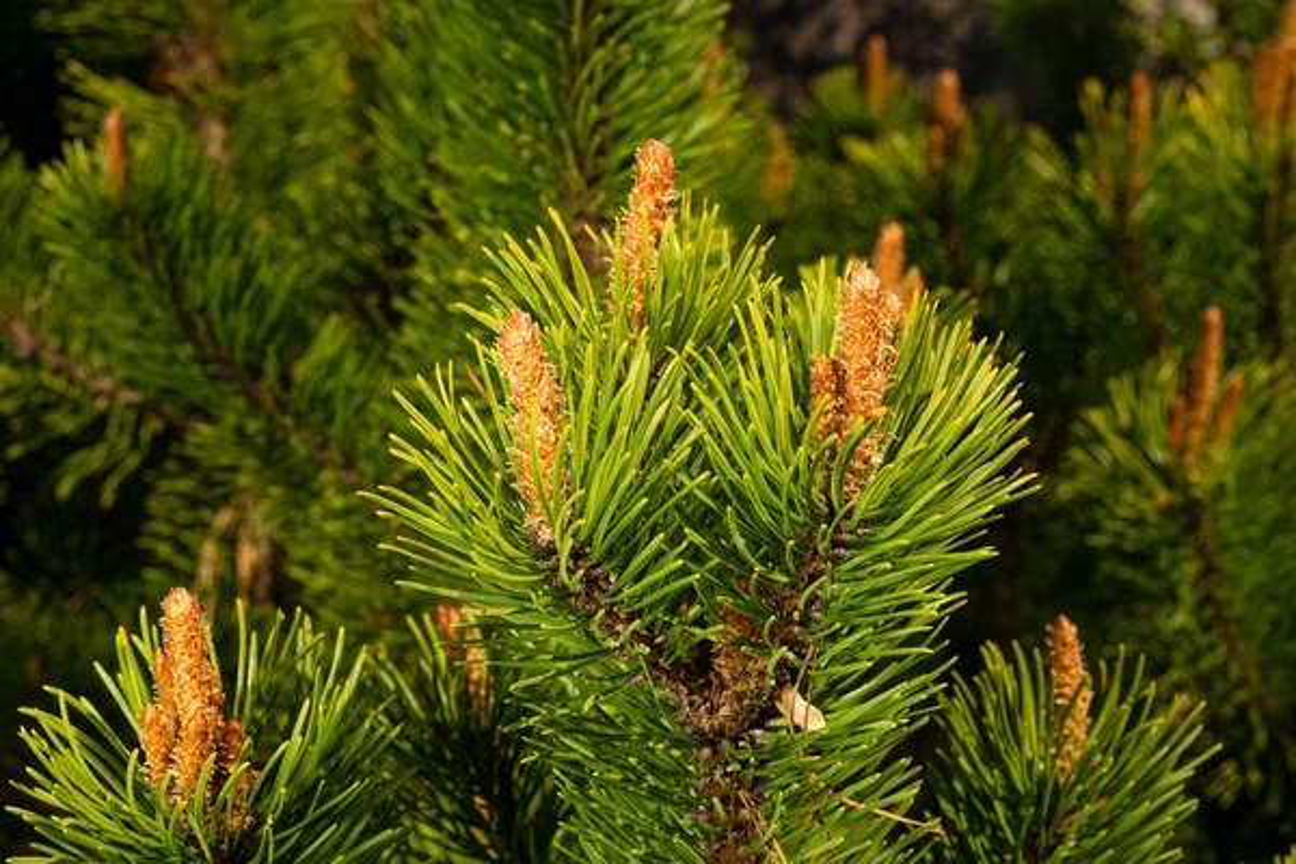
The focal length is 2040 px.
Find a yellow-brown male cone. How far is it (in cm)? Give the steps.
Location: (865, 363)
Edges: (856, 497), (867, 268)
Span in the image = √((867 − 856)² + (497 − 268)²) = 229 px
True span ≈ 3.9 cm
Depth = focal length × true span / span in the image = 2040 × 3.9 / 229 = 34.7 cm
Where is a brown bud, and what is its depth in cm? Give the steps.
Location: (191, 713)
Edges: (173, 590), (227, 828)
Span in the image = √((227 − 173)² + (828 − 590)²) = 244 px
True span ≈ 4.3 cm
Depth = focal length × true span / span in the image = 2040 × 4.3 / 244 = 36.0 cm
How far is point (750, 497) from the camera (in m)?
0.35
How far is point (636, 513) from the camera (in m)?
0.35
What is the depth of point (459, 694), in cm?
45.2
